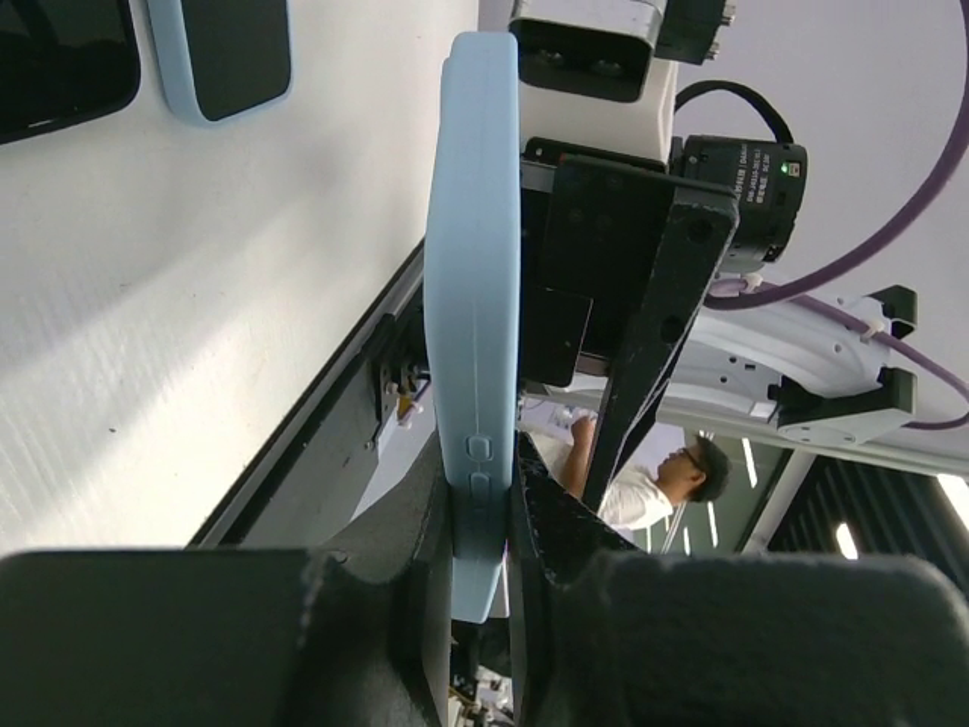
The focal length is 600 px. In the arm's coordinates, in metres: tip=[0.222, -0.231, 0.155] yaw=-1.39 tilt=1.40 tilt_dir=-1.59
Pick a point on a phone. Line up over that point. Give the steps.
Phone: at (68, 52)
Where the gripper would land: left of the image
Gap right in the image ~ 0.078 m
Gap up in the image ~ 0.041 m
Image right, in the arm's axes = (cos(yaw), sin(yaw)) = (cos(-1.39), sin(-1.39)) = (0.180, -0.984)
Image up, in the arm's axes = (-sin(yaw), cos(yaw)) = (0.984, 0.180)
Move = gap right * image right + gap up * image up = 0.078 * (0.180, -0.984) + 0.041 * (0.984, 0.180) = (0.054, -0.069) m
Target = tip + move = (0.222, -0.231) + (0.054, -0.069) = (0.276, -0.300) m
Distance to move = sqrt(0.054**2 + (-0.069)**2) = 0.088 m
Lined up to begin with (within 0.02 m)? 0.088 >= 0.02, so no
